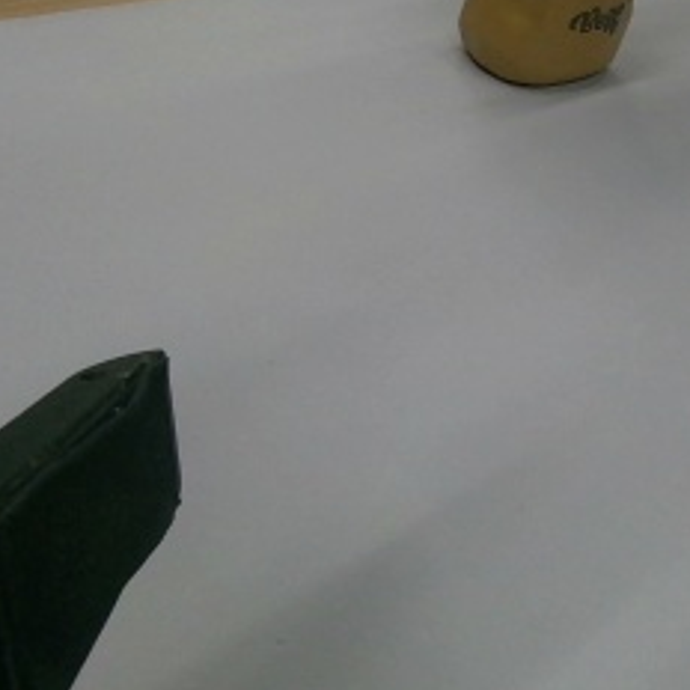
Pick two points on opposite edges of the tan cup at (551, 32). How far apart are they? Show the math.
Actual size ~ 7.9 cm
Opposite edges: (462, 32), (623, 32)
Apparent size = 623 - 462 = 161 px
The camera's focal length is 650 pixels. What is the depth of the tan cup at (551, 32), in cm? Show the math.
Distance = focal length * actual size / apparent size = 650 * 7.9 / 161 = 31.9 cm
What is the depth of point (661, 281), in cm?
22.8
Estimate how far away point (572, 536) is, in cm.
15.7
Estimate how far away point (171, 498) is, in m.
0.086
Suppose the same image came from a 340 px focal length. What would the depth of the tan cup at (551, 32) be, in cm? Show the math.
Distance = focal length * actual size / apparent size = 340 * 7.9 / 161 = 16.7 cm
